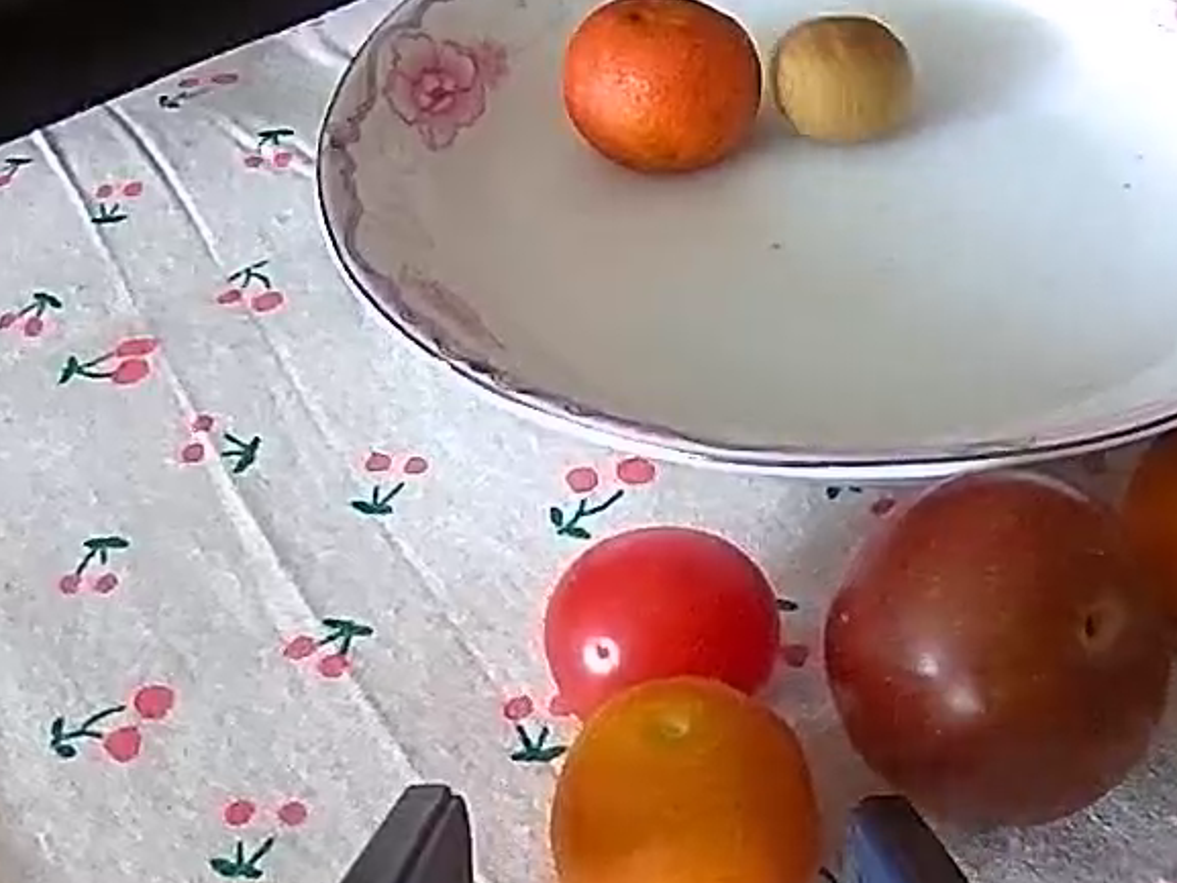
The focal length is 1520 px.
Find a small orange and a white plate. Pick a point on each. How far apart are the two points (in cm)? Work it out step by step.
Small orange: at (663, 74), depth ≈ 25.4 cm
White plate: at (1151, 176), depth ≈ 25.6 cm
Offset across the image ≈ 8.8 cm
Depth offset = 25.6 - 25.4 = 0.2 cm
Distance = sqrt(offset across the image^2 + depth offset^2) = sqrt(8.8^2 + 0.2^2) = 8.8 cm
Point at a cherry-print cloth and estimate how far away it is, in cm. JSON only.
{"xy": [17, 553], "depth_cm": 22.3}
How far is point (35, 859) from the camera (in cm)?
18.4
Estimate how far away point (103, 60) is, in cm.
38.3
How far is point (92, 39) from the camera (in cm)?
38.8
